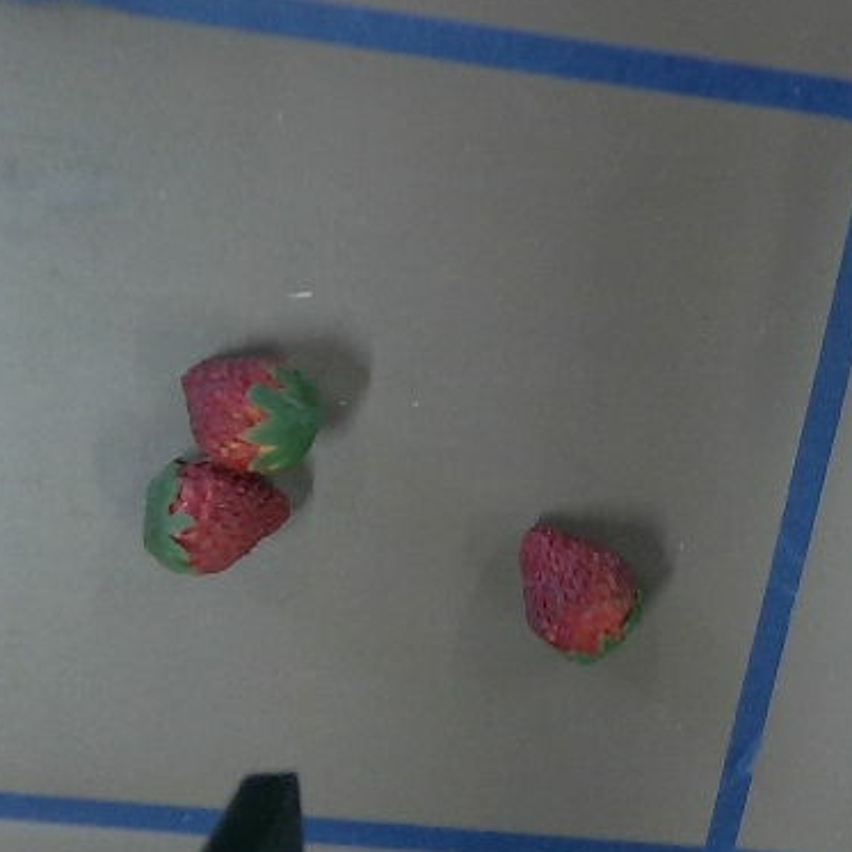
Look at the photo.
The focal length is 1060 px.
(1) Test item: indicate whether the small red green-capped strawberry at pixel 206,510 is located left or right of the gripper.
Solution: left
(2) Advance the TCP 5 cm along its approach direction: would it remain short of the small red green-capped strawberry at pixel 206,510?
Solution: Yes
